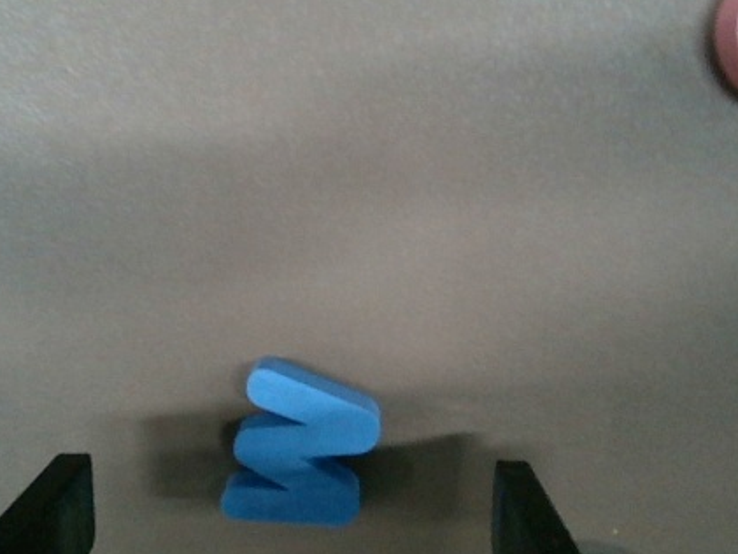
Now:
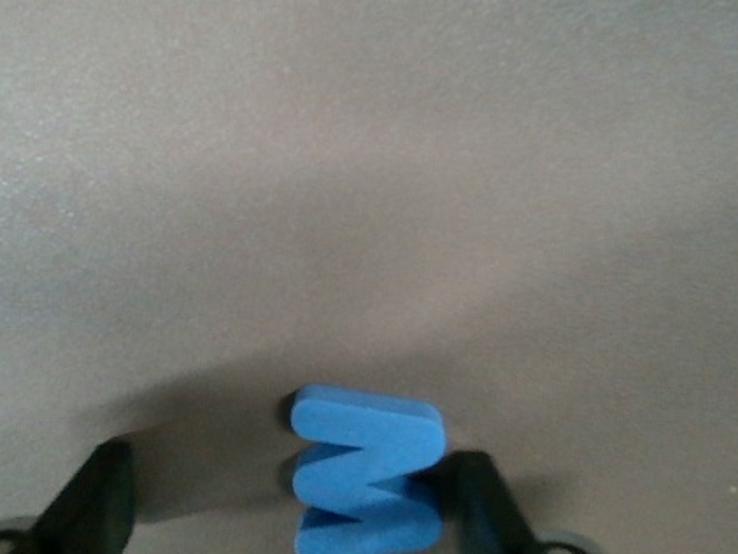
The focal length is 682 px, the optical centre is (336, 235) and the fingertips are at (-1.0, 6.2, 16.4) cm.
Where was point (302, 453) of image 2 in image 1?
[248, 417]
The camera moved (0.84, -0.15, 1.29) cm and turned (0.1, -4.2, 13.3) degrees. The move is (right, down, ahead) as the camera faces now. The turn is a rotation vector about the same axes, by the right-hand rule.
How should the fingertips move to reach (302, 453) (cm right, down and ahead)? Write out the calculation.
Match in image 1: (248, 417)
Lens distortion: small
Without the rotation = (248, 417) rotated by (-0.1, 4.2, -13.3) degrees = (342, 427)
Parallax in x = 342 - 302 = 40 px
Pixels from centre = 342 - 336 = 6 px
Depth = (focal length * move right - pixels from centre * move ahead) / parallax = (682 * 0.84 - 6 * 1.29) / 40 = (572.88 - 7.74) / 40 = 565.14 / 40 = 14.1 cm
Right of the camera = (x - centre x) * depth / focal length = (302 - 336) * 14.1 / 682 = -0.7 cm
Down from the camera = (y - centre y) * depth / focal length = (453 - 235) * 14.1 / 682 = 4.5 cm
From the fingertips = (right, down, depth) - fingertips = (-0.7, 4.5, 14.1) - (-1.0, 6.2, 16.4) = (0.3, -1.7, -2.3) cm
Between the fingers? no
